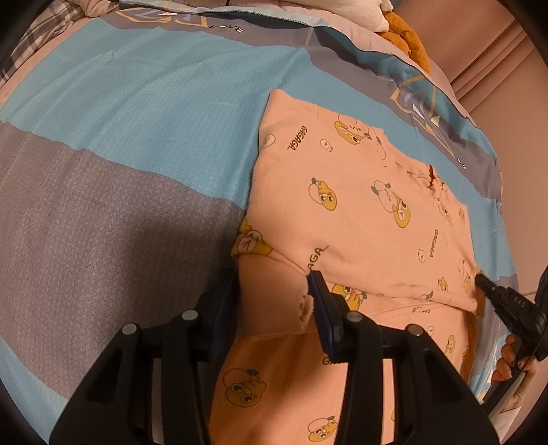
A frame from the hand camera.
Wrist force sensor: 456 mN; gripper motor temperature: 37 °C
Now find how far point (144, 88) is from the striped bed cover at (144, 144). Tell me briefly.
About 0.073 m apart.
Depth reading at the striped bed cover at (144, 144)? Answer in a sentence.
The striped bed cover at (144, 144) sits about 0.119 m away.
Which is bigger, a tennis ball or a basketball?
A basketball.
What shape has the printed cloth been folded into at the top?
Its folded top part is roughly rectangular.
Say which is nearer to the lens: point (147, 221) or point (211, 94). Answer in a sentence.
Point (147, 221) is closer.
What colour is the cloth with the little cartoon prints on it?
The printed cloth is a peachy orange.
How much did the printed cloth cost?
I can't tell its price from a photo.
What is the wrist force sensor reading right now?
456 mN
